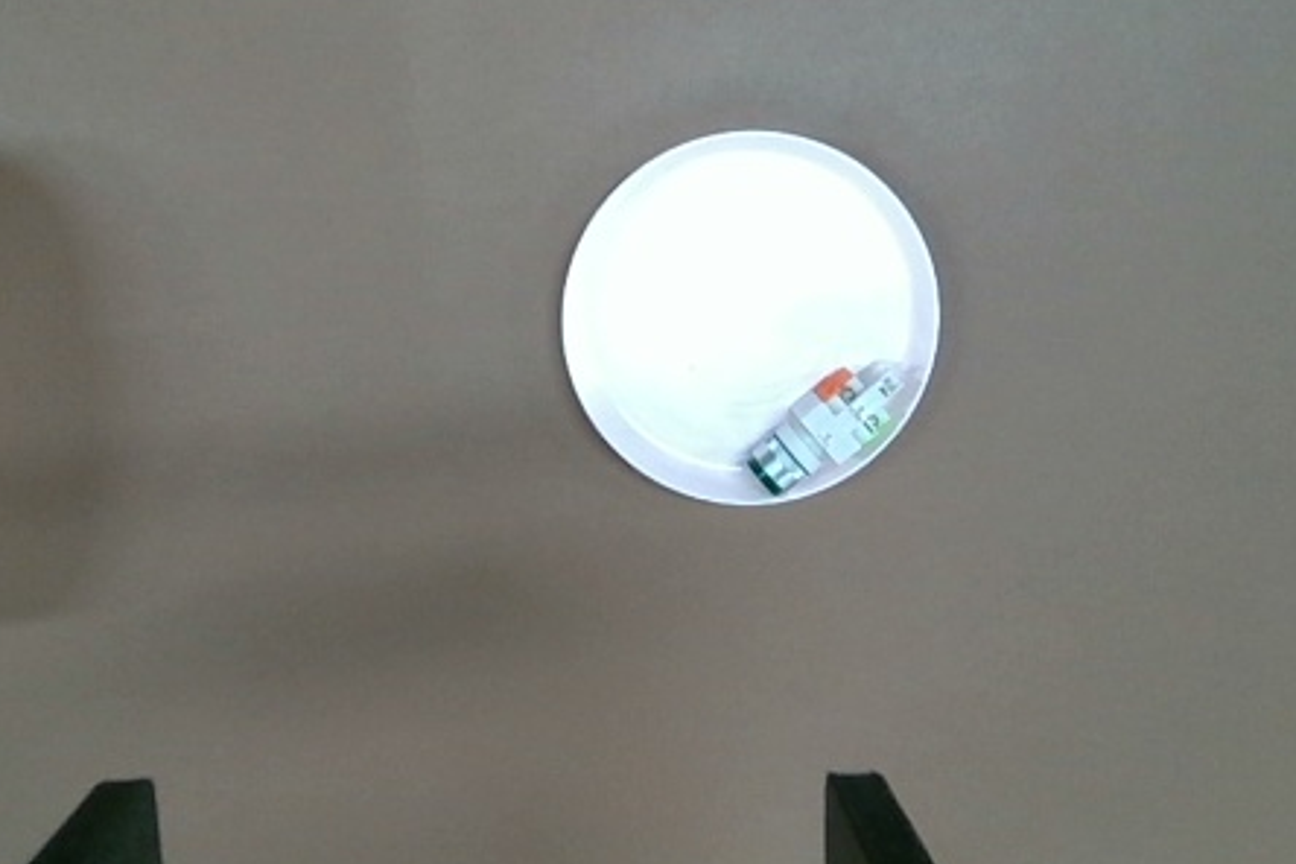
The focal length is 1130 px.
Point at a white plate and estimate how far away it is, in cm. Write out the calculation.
Location: (751, 264)
Edges: (564, 318), (938, 318)
Size in pixels = 938 - 564 = 374 px
Physical size ≈ 18.4 cm
Depth = focal length · physical size / size in pixels = 1130 · 18.4 / 374 = 55.6 cm
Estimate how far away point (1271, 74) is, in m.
0.541
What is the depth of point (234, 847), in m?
0.629
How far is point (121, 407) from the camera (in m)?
0.599
